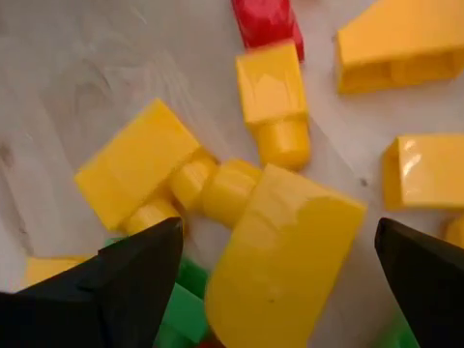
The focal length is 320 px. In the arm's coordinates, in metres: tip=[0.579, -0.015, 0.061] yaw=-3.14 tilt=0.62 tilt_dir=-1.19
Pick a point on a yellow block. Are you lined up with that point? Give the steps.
Yellow block: at (275, 256)
Where the gripper would land if lowered vertically: (283, 228)
Offset right in the picture: about -0.002 m
Offset up in the picture: about -0.009 m
Picture right, in the arm's axes = (cos(yaw), sin(yaw)) = (cos(-3.14), sin(-3.14)) = (-1.000, -0.002)
Picture up, in the arm's axes = (-sin(yaw), cos(yaw)) = (0.002, -1.000)
Move = offset right * picture right + offset up * picture up = -0.002 * (-1.000, -0.002) + (-0.009) * (0.002, -1.000) = (0.002, 0.009) m
New position = tip + move = (0.579, -0.015) + (0.002, 0.009) = (0.581, -0.006) m
Distance to move = sqrt(0.002^2 + 0.009^2) = 0.009 m
Lined up (within 0.02 m)? 0.009 < 0.02, so yes
